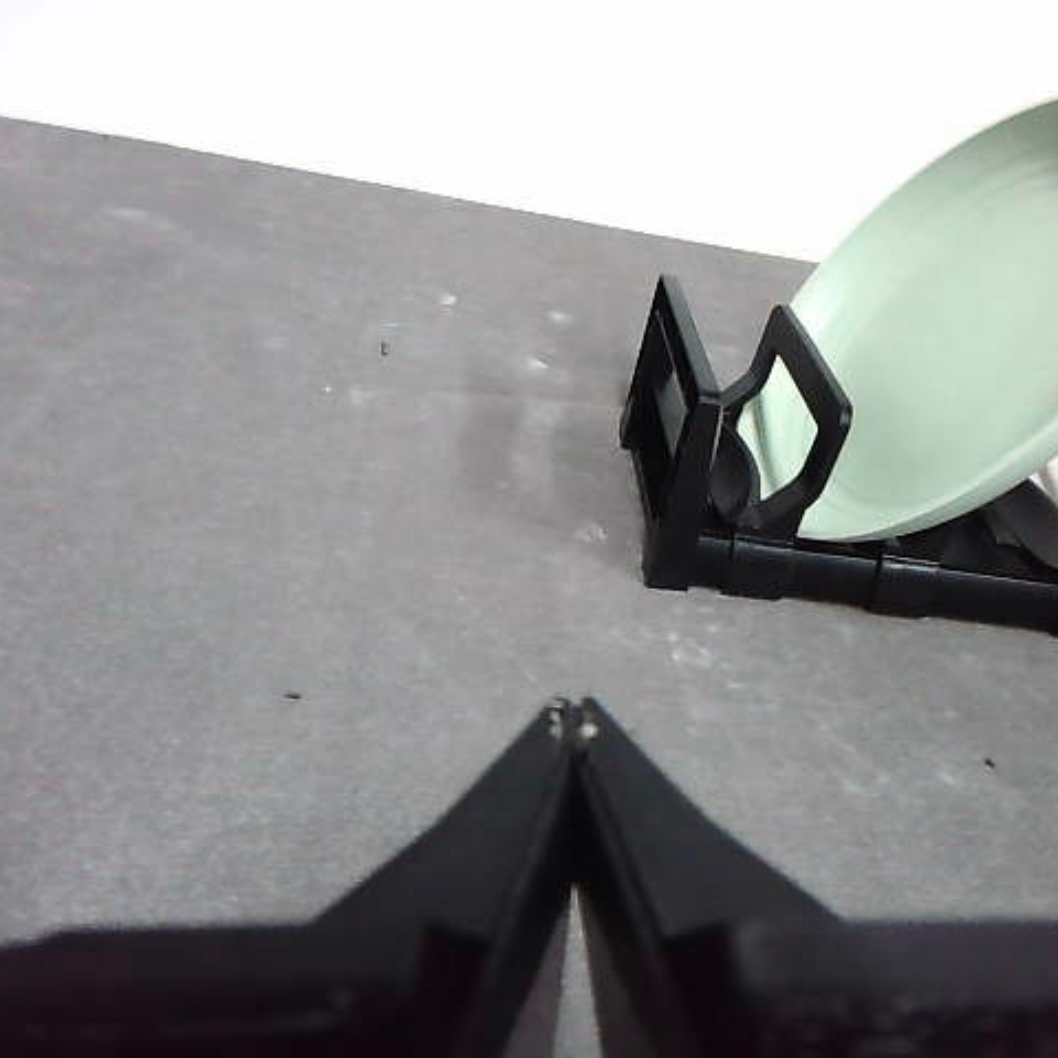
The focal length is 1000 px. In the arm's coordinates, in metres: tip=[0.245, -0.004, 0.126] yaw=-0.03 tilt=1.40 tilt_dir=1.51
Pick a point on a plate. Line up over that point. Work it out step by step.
Plate: pixel (992, 307)
Spot straight below the gripper: below the image
Gap right in the image ~ 0.166 m
Gap up in the image ~ 0.288 m
Image right, in the arm's axes = (cos(yaw), sin(yaw)) = (cos(-0.03), sin(-0.03)) = (1.000, -0.030)
Image up, in the arm's axes = (-sin(yaw), cos(yaw)) = (0.030, 1.000)
Move = gap right * image right + gap up * image up = 0.166 * (1.000, -0.030) + 0.288 * (0.030, 1.000) = (0.175, 0.283) m
New position = tip + move = (0.245, -0.004) + (0.175, 0.283) = (0.420, 0.279) m
Distance to move = sqrt(0.175**2 + 0.283**2) = 0.333 m
Already lined up (within 0.02 m)? 0.333 >= 0.02, so no
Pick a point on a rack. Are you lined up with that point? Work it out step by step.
Rack: pixel (1008, 563)
Spot straight below the gripper: below the image
Gap right in the image ~ 0.199 m
Gap up in the image ~ 0.255 m
Image right, in the arm's axes = (cos(yaw), sin(yaw)) = (cos(-0.03), sin(-0.03)) = (1.000, -0.030)
Image up, in the arm's axes = (-sin(yaw), cos(yaw)) = (0.030, 1.000)
Move = gap right * image right + gap up * image up = 0.199 * (1.000, -0.030) + 0.255 * (0.030, 1.000) = (0.207, 0.249) m
New position = tip + move = (0.245, -0.004) + (0.207, 0.249) = (0.452, 0.245) m
Distance to move = sqrt(0.207**2 + 0.249**2) = 0.324 m
Lined up (within 0.02 m)? 0.324 >= 0.02, so no
